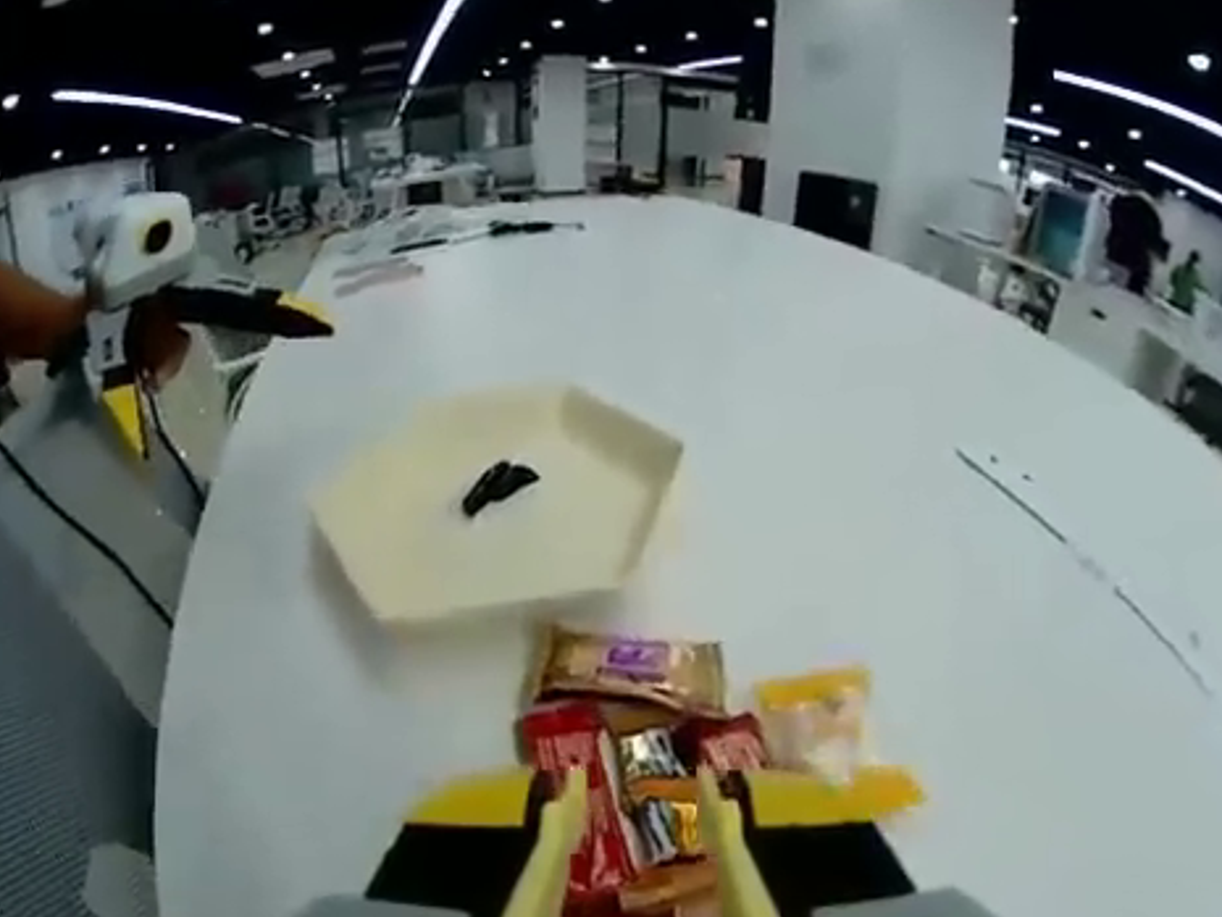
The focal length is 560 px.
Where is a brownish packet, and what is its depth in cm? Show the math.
Position in the image: (576, 663)
Opposite edges: (536, 662), (724, 677)
Size in pixels = sqrt((724 - 536)**2 + (677 - 662)**2) = 189 px
Physical size ~ 8.0 cm
Depth = focal length * physical size / size in pixels = 560 * 8.0 / 189 = 23.7 cm
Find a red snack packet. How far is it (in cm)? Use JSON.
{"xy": [563, 734], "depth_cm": 20.5}
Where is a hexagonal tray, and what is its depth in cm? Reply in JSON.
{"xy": [568, 537], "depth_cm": 30.2}
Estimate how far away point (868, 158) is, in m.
2.194
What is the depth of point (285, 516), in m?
0.317
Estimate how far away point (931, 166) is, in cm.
212.5
